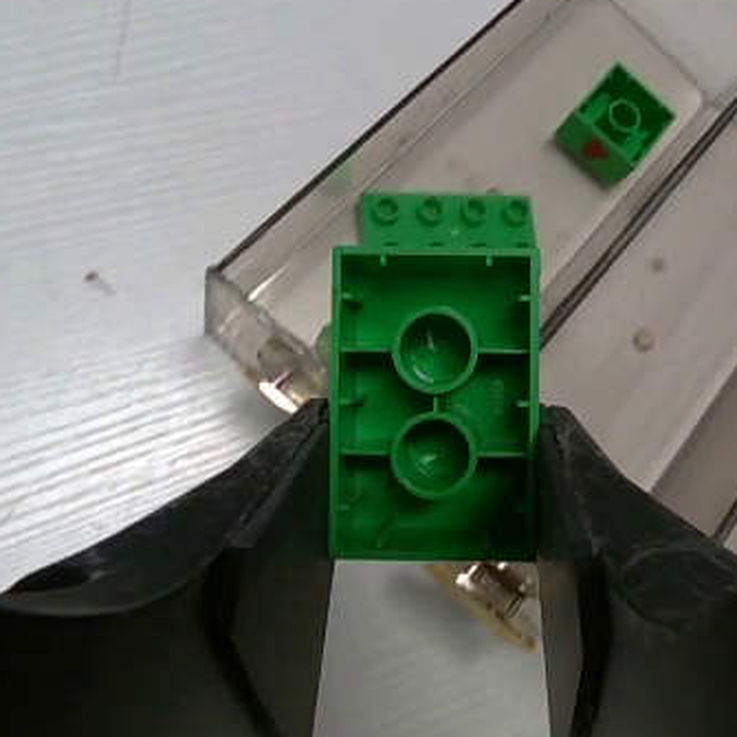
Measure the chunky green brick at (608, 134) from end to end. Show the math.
Real size ≈ 3.9 cm
Edges: (580, 166), (649, 90)
Apparent size = √((649 - 580)² + (166 - 90)²) = 103 px
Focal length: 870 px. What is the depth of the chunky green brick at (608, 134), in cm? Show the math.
Depth = focal length × real size / apparent size = 870 × 3.9 / 103 = 32.9 cm
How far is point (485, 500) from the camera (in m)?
0.134
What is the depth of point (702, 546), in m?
0.085
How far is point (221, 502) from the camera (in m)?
0.097
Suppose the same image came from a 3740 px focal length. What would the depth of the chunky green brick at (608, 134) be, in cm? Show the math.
Depth = focal length × real size / apparent size = 3740 × 3.9 / 103 = 141.6 cm
